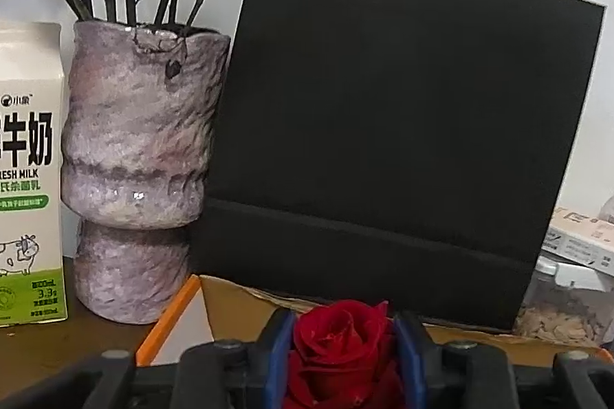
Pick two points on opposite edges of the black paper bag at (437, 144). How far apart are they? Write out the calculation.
Actual size ~ 25.2 cm
Opposite edges: (223, 94), (563, 174)
Size in the image = sqrt((563 - 223)**2 + (174 - 94)**2) = 349 px
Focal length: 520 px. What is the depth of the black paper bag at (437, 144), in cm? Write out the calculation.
Depth = focal length * actual size / size in the image = 520 * 25.2 / 349 = 37.5 cm
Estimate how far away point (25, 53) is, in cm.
30.8
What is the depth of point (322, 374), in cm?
13.3
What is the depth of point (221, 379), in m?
0.09
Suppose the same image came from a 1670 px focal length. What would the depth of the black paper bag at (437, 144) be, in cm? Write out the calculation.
Depth = focal length * actual size / size in the image = 1670 * 25.2 / 349 = 120.6 cm
